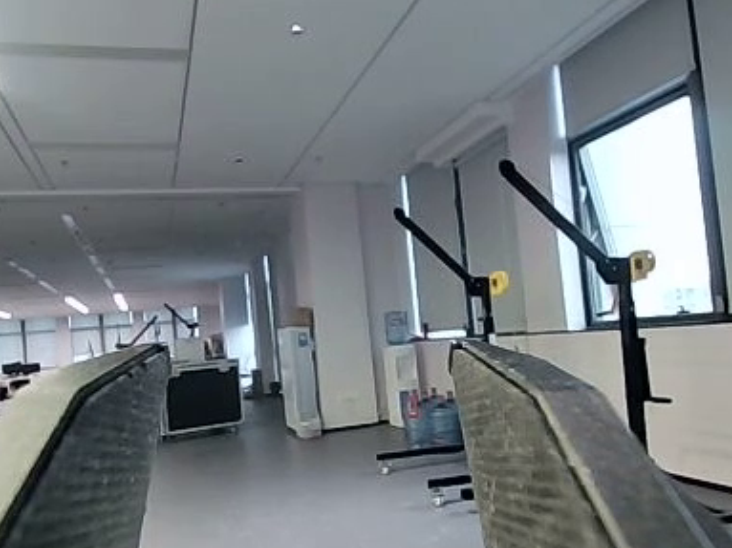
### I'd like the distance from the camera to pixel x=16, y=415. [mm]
67mm

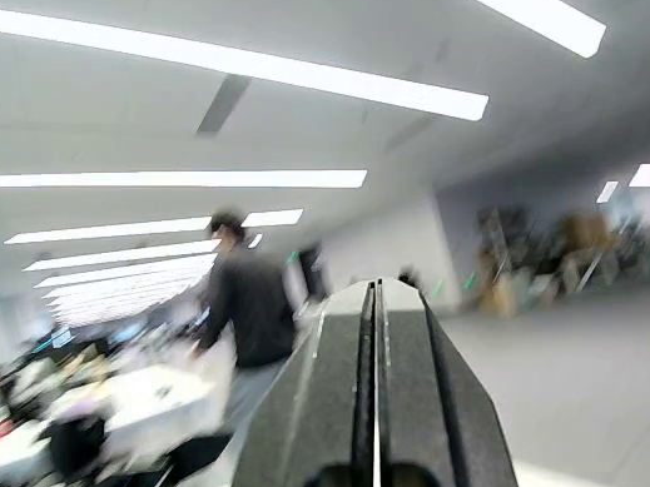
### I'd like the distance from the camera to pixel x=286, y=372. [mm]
66mm

